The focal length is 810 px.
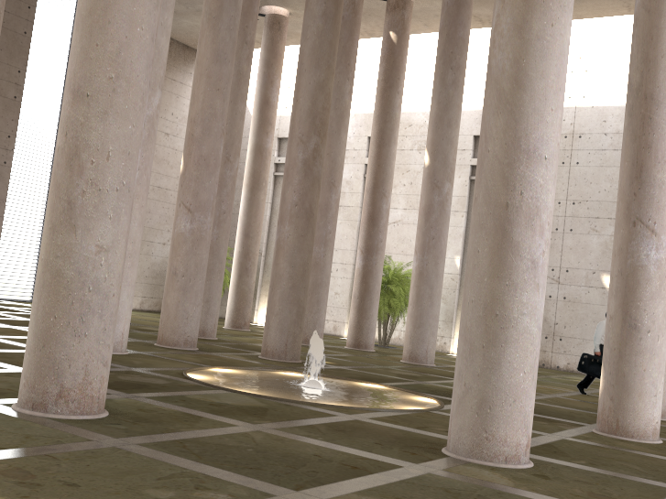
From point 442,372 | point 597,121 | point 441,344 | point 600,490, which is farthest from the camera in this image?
point 441,344

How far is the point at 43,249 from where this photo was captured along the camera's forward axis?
24.8 feet

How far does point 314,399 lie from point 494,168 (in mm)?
4437

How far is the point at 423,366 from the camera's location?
1956cm

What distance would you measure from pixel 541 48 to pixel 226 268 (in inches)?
1008

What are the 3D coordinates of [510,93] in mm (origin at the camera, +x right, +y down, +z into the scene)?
(1743, -1529, 7966)

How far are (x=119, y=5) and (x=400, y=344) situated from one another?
21.6 meters

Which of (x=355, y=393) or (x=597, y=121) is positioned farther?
(x=597, y=121)

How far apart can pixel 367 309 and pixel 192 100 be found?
8.96 meters

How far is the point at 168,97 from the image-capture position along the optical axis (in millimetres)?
31008

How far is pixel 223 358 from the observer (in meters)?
15.2

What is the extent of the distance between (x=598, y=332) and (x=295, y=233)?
264 inches

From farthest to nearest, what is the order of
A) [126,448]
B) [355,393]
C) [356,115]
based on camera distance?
[356,115] > [355,393] > [126,448]

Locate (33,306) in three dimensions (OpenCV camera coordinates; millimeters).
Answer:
(-2803, 531, 7566)

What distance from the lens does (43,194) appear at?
88.5ft

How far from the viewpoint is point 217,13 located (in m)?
16.5

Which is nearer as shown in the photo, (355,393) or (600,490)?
(600,490)

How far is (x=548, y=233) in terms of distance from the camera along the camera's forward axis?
799 cm

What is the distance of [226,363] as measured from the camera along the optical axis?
14248 millimetres

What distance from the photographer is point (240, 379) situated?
1216cm

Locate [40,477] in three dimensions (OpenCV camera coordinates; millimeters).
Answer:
(-1886, 1471, 5251)

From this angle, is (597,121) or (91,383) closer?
(91,383)

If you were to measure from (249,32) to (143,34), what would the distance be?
13.1 m
